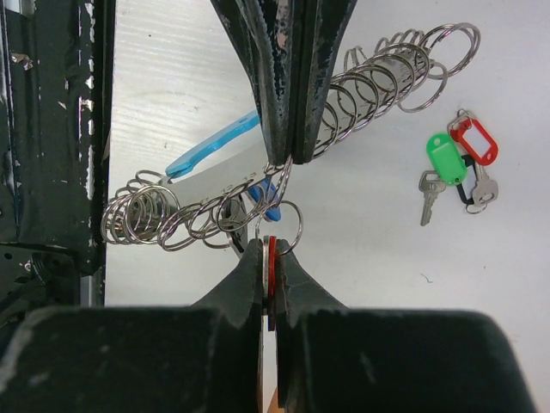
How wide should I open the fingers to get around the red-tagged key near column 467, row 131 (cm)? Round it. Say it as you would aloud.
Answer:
Two centimetres.
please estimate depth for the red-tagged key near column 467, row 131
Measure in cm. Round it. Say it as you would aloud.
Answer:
Twenty-seven centimetres.
